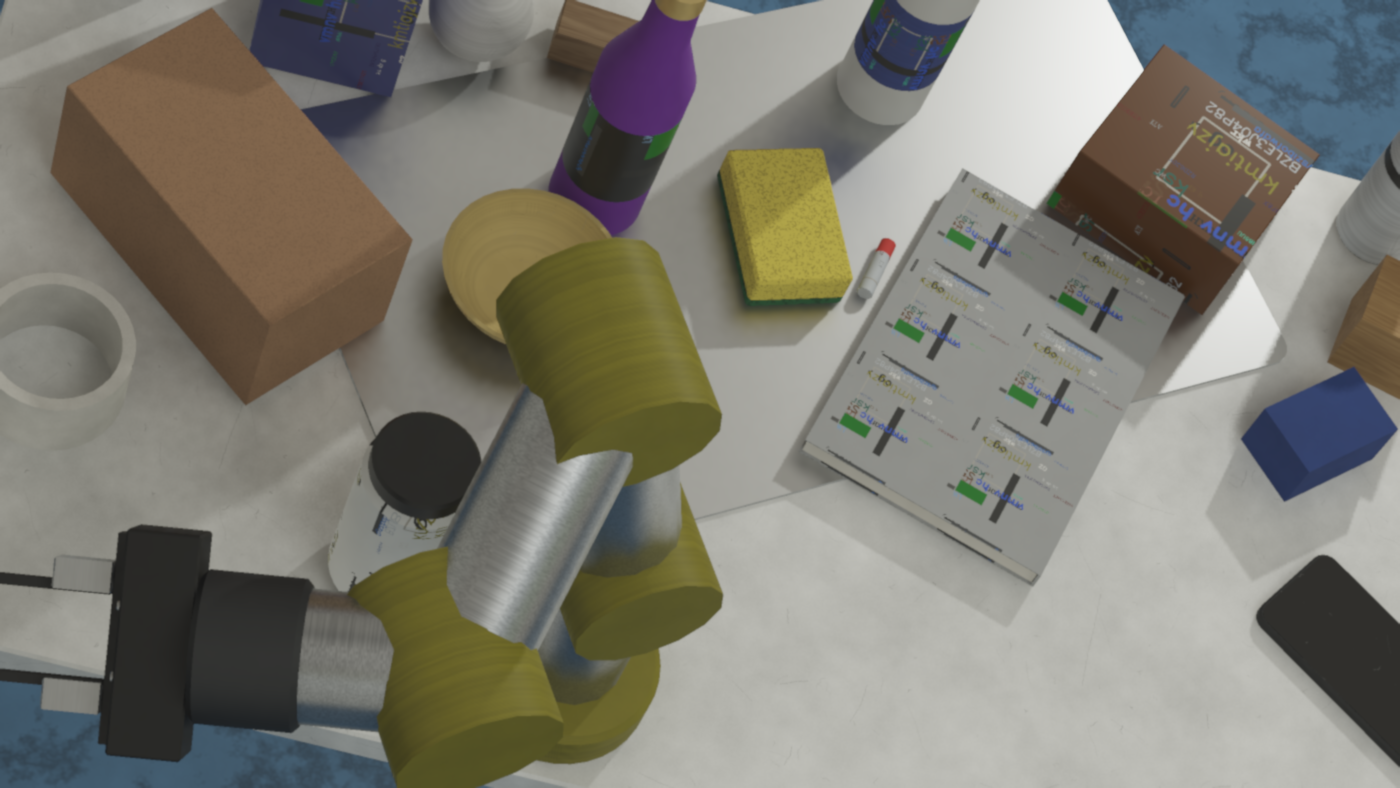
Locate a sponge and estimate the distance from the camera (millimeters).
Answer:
(784, 226), 2288 millimeters

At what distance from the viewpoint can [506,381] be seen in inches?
87.23

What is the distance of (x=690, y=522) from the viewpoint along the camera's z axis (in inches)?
77.82

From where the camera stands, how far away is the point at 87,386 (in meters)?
2.145

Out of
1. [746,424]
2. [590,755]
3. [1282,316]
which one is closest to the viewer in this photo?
[590,755]

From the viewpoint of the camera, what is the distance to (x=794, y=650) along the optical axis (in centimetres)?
217.9

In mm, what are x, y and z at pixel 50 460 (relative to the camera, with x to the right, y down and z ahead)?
(-375, 38, 2115)

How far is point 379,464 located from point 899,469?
0.375 metres

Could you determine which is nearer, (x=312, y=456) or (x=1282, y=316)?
(x=312, y=456)

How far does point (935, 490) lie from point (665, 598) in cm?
33.7

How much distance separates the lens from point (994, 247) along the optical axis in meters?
2.338

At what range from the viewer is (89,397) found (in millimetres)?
2087

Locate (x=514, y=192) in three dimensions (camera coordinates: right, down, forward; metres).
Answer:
(-0.114, -0.123, 2.244)

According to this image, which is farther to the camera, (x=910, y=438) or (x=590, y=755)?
(x=910, y=438)

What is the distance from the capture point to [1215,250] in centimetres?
232.2

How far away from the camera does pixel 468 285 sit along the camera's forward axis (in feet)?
7.328

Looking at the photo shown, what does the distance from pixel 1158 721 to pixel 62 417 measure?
68.0 cm

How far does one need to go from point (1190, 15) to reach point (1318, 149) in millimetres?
174

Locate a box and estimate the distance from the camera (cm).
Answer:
(1182, 178), 234.1 cm
